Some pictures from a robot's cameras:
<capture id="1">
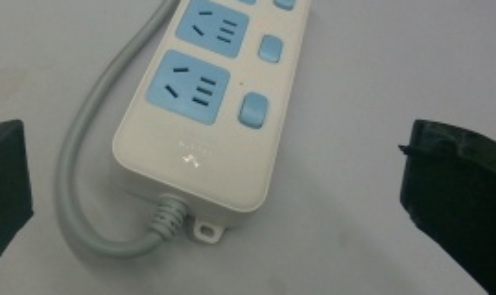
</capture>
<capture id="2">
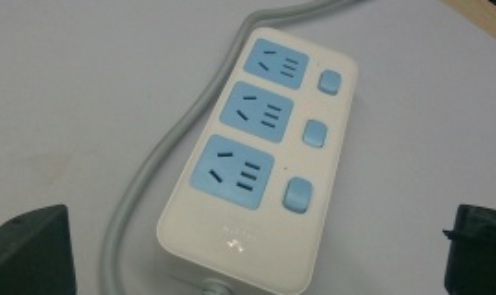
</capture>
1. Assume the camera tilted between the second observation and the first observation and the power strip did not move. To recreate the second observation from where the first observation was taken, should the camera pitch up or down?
up
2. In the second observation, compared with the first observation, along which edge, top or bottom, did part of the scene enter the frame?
top
